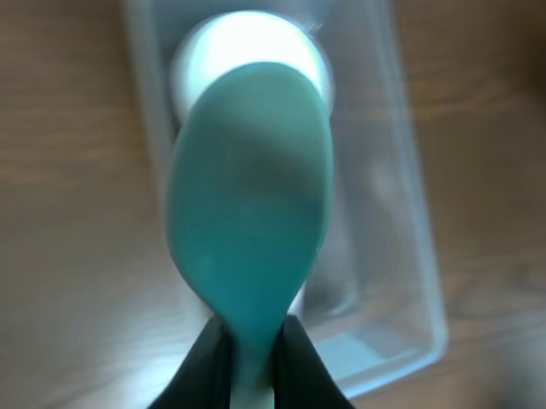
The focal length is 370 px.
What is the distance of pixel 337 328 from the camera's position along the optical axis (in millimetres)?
379

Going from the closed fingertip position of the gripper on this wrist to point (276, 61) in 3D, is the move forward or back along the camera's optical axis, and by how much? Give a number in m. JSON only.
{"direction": "forward", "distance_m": 0.195}

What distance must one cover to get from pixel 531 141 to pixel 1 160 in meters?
0.56

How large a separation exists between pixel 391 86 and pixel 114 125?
28.8 centimetres

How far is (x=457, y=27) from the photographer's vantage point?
43.6cm

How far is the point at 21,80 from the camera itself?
0.974 ft

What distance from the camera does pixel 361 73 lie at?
15.59 inches

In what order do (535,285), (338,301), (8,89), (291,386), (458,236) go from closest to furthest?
(291,386) → (8,89) → (338,301) → (458,236) → (535,285)

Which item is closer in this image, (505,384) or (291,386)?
(291,386)

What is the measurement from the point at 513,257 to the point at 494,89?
7.81 inches

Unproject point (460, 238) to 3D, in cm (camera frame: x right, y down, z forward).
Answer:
(20.8, 3.8, 42.8)

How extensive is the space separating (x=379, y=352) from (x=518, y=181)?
0.26 metres

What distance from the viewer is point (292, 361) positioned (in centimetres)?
7.0

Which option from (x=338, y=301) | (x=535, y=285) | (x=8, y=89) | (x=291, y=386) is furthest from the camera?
(x=535, y=285)

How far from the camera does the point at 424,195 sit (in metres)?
0.41

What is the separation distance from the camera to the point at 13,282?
0.953 feet

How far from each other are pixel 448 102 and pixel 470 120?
0.04 m

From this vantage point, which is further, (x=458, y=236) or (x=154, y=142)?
(x=458, y=236)

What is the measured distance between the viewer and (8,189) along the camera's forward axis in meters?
0.29

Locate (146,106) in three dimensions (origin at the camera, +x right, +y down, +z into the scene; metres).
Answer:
(-0.116, -0.089, 0.328)

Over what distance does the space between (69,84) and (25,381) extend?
10.05 inches

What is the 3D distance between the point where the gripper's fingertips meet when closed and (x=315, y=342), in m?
0.30

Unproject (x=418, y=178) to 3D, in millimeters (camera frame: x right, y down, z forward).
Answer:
(156, -28, 413)

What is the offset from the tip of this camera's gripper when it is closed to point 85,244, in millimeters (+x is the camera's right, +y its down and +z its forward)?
(-155, 1, 214)

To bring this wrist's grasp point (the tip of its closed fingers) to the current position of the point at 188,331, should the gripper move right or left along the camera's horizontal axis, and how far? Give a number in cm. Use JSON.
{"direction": "left", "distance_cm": 7.0}

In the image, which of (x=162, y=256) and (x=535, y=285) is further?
(x=535, y=285)

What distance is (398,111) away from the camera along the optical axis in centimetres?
40.8
